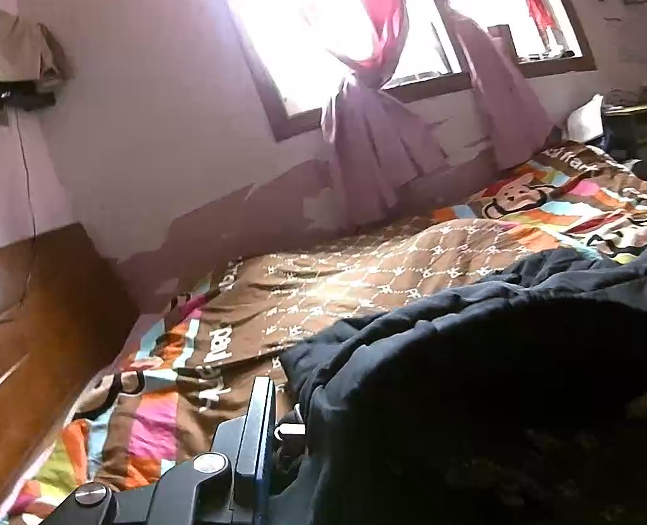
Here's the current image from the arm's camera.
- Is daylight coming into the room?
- Yes, it is.
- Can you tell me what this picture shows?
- A bed with a colourful cartoon-print cover sits under a bright window with pinkish curtains, with a dark, rumpled piece of fabric in the foreground.
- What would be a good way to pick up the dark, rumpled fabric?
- Pinch a raised fold and lift slowly.
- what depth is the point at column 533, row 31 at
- 5.0 feet
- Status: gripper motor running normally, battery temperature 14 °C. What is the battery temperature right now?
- 14 °C.
